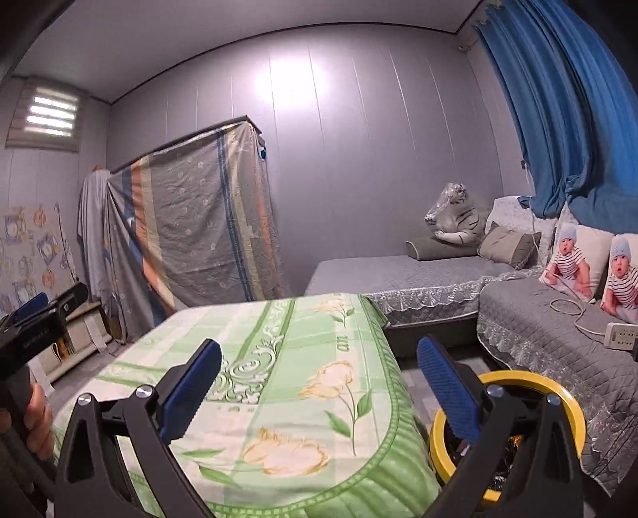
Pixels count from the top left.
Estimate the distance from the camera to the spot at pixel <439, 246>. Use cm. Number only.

178

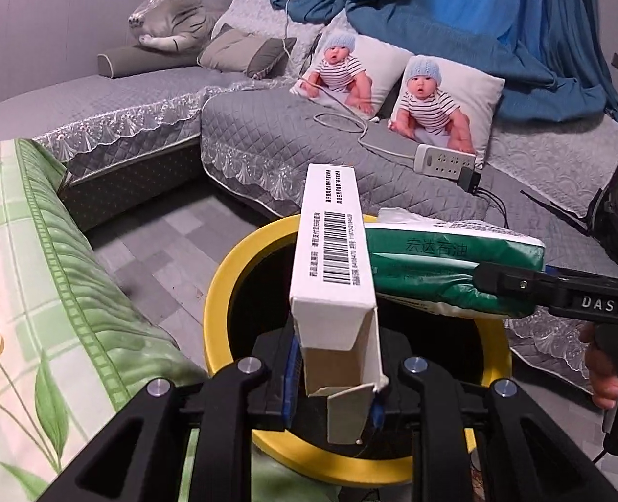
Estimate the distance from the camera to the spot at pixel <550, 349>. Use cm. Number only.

60

